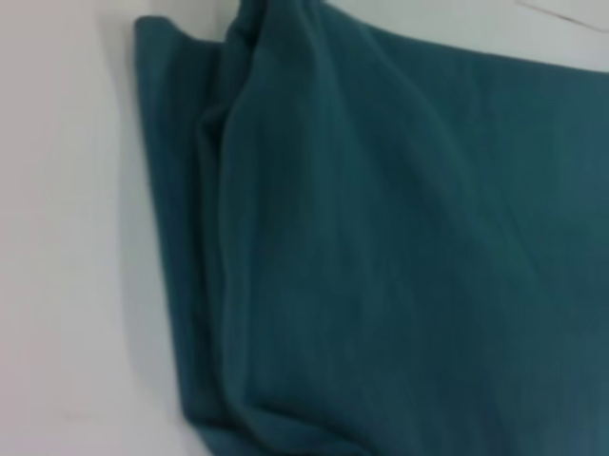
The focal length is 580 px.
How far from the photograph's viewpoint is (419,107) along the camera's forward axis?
278 millimetres

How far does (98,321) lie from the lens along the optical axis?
0.614 feet

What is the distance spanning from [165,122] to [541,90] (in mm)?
237

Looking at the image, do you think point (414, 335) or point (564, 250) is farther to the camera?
point (564, 250)

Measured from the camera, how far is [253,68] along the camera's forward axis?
21.7 cm

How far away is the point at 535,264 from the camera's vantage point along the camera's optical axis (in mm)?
278

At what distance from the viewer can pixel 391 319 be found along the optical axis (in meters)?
0.22

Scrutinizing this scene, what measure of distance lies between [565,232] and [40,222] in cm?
25.5

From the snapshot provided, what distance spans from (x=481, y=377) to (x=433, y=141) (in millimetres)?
113

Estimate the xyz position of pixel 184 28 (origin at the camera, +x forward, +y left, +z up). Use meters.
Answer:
(0.247, 0.048, 0.086)

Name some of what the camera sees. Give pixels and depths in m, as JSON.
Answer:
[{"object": "blue shirt", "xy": [381, 246], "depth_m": 0.229}]

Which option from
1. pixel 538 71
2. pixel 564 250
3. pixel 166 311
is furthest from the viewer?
pixel 538 71

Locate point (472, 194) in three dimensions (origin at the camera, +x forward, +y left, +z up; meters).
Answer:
(0.284, -0.085, 0.019)

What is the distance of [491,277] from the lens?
256mm

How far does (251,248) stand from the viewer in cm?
19.0

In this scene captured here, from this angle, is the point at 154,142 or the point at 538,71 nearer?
the point at 154,142

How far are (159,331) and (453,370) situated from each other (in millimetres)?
112

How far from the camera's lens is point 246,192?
0.20 metres
